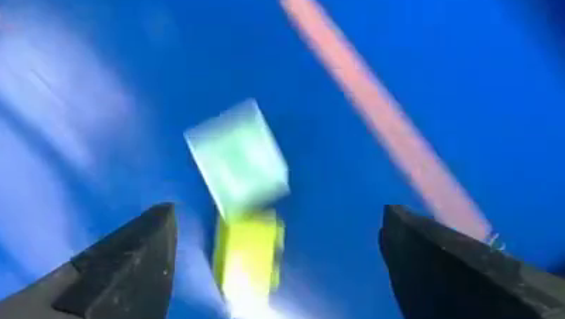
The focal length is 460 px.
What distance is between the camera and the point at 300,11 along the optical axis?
0.223 metres

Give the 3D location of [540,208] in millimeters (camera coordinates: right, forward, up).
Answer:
(137, 256, -26)

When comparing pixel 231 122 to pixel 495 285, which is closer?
pixel 495 285

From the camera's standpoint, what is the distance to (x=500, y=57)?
0.248 m

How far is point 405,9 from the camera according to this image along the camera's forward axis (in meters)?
0.234

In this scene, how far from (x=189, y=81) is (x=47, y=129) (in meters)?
0.068

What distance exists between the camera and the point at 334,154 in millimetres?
230

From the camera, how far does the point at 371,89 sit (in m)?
0.232

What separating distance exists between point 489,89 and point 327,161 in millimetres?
96

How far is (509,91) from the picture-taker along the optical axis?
0.822 feet

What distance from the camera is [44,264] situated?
7.75 inches

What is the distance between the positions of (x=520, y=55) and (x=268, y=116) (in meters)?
0.141

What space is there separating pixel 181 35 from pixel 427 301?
165 millimetres

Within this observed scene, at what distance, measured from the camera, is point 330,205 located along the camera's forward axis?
0.754ft

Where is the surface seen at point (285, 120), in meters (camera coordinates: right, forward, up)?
(0.001, 0.223, 0.019)

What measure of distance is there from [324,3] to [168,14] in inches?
3.02

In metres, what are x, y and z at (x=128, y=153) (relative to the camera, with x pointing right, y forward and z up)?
(-0.071, 0.205, 0.003)

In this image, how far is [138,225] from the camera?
0.292 feet

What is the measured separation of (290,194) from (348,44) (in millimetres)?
80

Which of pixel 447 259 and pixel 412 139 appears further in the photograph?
pixel 412 139

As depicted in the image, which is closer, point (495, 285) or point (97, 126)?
point (495, 285)
